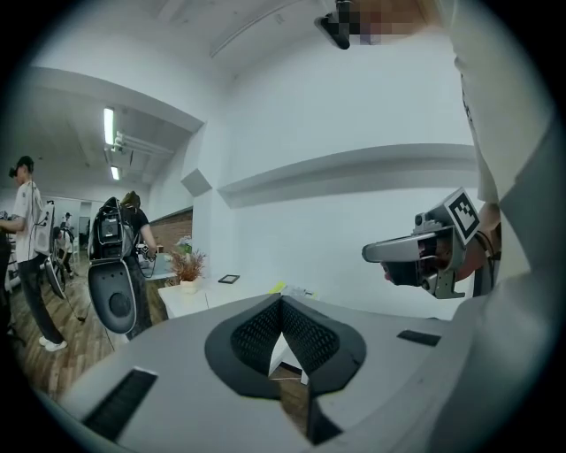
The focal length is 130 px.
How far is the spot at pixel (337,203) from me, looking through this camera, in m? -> 0.688 m
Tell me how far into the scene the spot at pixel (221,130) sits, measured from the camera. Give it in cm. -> 102.4 cm
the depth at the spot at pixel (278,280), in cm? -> 85.8 cm
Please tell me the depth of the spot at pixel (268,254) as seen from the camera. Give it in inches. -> 35.7 in
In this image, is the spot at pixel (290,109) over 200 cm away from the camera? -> nope
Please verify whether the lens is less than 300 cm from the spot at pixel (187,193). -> yep
